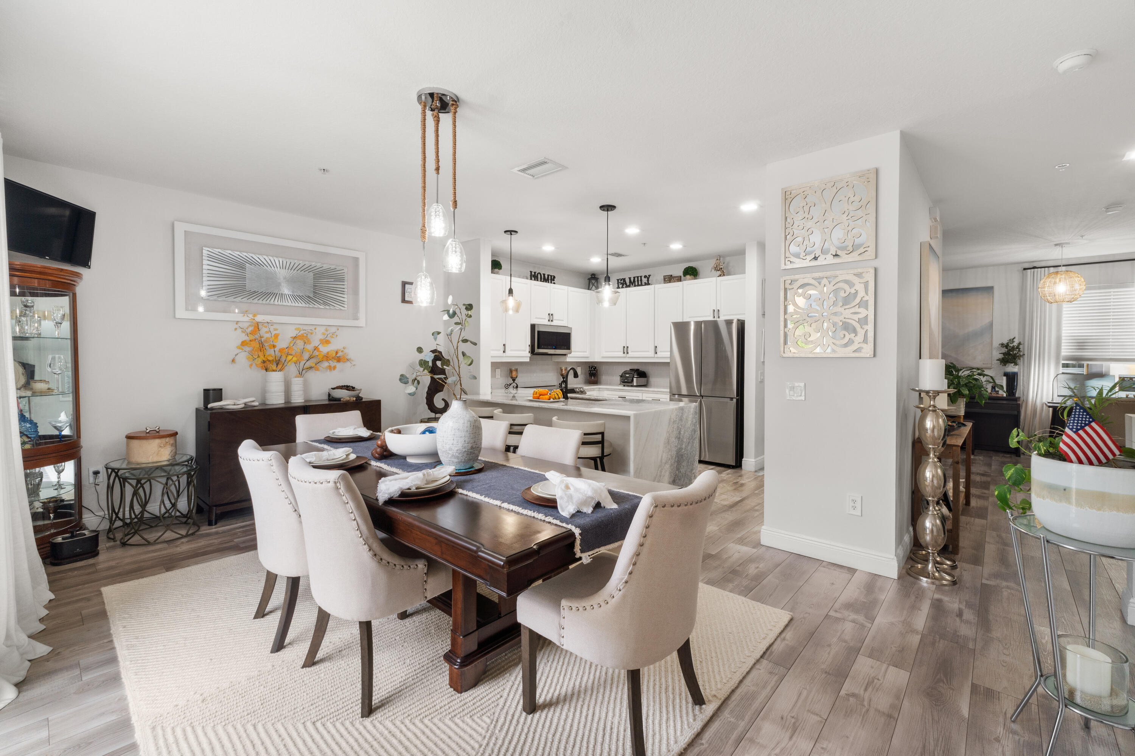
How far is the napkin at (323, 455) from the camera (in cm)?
260.7
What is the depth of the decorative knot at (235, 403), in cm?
415.2
